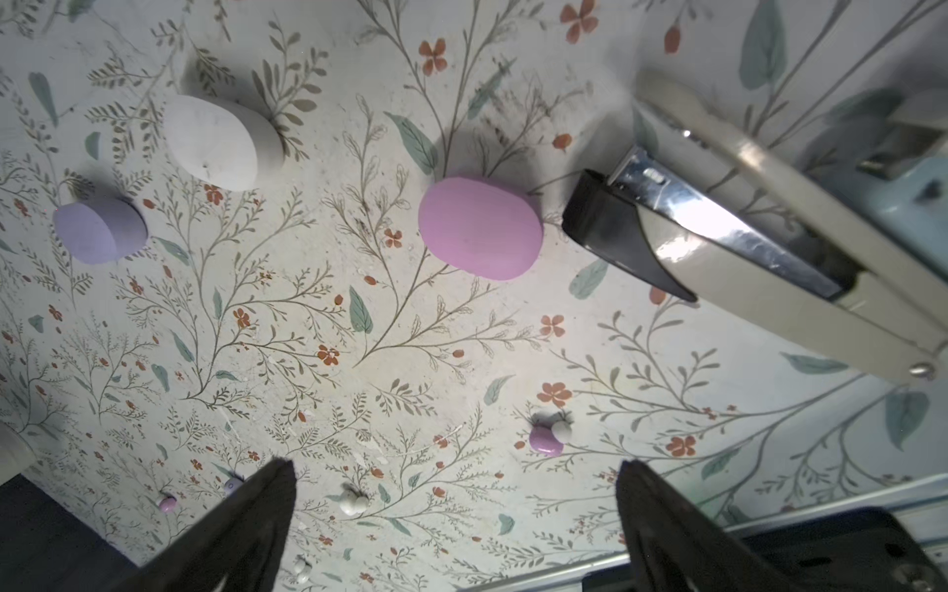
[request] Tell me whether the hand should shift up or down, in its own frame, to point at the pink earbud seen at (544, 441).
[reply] down
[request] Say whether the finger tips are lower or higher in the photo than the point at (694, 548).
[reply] higher
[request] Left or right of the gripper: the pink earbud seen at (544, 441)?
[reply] right
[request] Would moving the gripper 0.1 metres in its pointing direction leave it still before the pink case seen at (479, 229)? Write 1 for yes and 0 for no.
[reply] 0
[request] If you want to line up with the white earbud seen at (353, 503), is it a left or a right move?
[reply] left
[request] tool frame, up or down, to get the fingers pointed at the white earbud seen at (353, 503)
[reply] down
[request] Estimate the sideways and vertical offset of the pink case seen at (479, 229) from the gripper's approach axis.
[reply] 0.8 centimetres to the right, 4.3 centimetres up
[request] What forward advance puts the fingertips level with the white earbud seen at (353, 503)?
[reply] around 12.9 centimetres
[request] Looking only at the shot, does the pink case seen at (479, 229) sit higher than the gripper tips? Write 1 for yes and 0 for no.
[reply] 1
